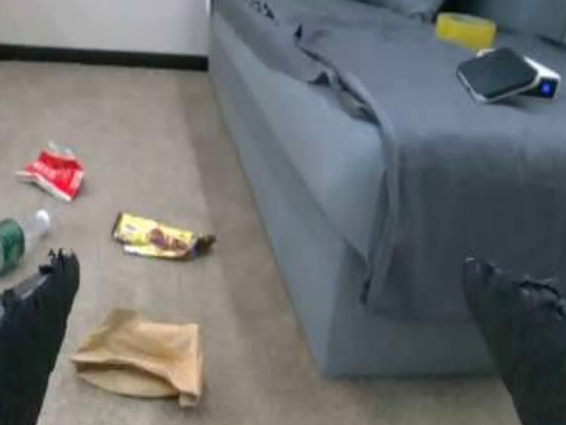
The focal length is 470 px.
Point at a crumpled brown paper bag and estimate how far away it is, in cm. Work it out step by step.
Location: (140, 356)
Edge pixels: (81, 343), (203, 368)
Span in the image = √((203 - 81)² + (368 - 343)²) = 125 px
Real span ≈ 17.7 cm
Depth = focal length × real span / span in the image = 470 × 17.7 / 125 = 66.6 cm
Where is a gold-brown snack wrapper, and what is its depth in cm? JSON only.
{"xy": [159, 238], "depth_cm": 93.1}
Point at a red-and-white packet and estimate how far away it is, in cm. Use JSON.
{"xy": [53, 171], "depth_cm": 109.8}
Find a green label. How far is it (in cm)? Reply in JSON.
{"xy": [5, 243], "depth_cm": 79.3}
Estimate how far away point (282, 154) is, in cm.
84.2
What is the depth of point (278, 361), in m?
0.74
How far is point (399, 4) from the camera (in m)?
1.22
